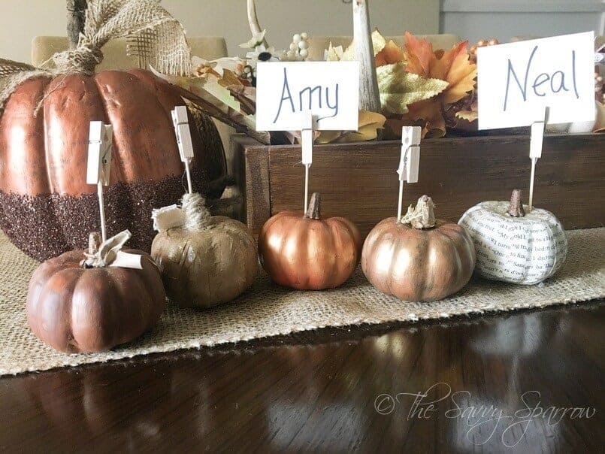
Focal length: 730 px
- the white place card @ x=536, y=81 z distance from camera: 0.53 m
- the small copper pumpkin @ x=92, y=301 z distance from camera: 0.42 m
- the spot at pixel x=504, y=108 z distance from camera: 0.54 m
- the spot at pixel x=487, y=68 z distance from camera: 0.54 m
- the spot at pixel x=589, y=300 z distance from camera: 0.51 m
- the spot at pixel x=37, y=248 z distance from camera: 0.54 m
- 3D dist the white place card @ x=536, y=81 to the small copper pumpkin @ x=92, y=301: 0.34 m
